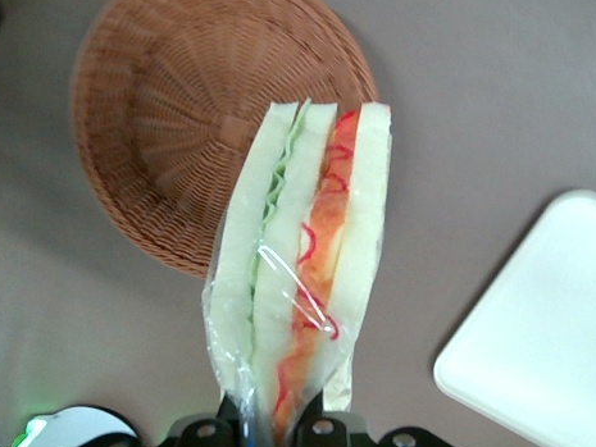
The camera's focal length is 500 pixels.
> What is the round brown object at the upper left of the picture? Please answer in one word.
Basket
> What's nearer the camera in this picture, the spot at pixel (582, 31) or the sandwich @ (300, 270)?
The sandwich @ (300, 270)
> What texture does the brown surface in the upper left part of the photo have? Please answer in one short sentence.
It has a woven, wicker-like texture.
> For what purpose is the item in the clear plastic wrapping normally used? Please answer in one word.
Eating
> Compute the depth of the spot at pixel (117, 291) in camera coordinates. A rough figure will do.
~610 millimetres
